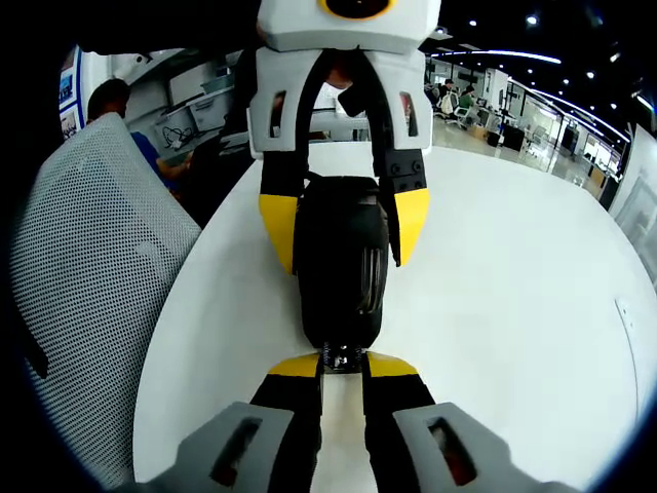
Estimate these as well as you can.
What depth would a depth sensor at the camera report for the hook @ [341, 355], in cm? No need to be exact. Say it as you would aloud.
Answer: Eleven centimetres
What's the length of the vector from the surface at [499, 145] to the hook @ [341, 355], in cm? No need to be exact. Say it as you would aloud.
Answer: Four hundred fifty-two centimetres
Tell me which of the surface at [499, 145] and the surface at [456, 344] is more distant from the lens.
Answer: The surface at [499, 145]
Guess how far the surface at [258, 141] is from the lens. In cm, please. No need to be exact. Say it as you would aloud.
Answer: Nine centimetres
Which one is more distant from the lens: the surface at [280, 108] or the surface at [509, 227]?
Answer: The surface at [509, 227]
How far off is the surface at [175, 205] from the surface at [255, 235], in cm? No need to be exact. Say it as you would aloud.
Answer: Eleven centimetres
